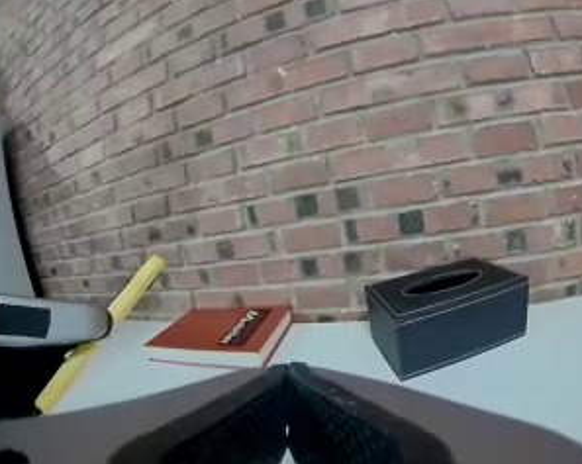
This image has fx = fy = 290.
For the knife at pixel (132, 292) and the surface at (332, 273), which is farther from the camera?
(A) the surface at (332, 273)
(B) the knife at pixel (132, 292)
(A)
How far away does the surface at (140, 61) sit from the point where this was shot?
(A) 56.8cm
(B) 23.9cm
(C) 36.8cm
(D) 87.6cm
(A)
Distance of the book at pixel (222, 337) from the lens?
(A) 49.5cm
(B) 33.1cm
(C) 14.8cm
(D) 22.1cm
(A)
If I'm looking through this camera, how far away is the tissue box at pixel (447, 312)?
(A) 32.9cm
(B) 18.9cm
(A)
